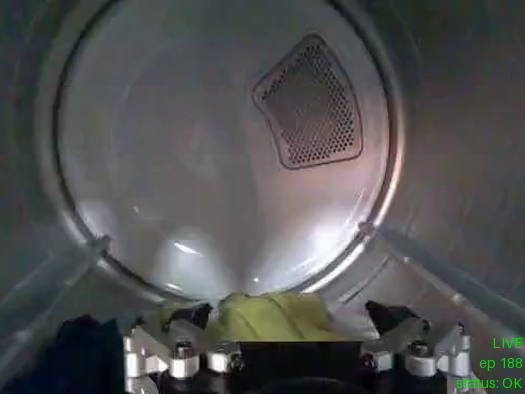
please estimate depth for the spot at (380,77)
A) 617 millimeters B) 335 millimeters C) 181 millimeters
A

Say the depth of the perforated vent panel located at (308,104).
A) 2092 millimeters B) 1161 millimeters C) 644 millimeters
C

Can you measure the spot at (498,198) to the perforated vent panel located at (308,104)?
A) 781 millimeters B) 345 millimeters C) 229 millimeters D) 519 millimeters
B

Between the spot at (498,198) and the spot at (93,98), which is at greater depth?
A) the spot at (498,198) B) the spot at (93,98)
B

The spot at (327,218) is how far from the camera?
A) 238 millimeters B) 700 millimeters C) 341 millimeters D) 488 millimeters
B

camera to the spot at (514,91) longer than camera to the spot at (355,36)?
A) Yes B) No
B

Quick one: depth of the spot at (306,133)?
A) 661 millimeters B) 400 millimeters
A

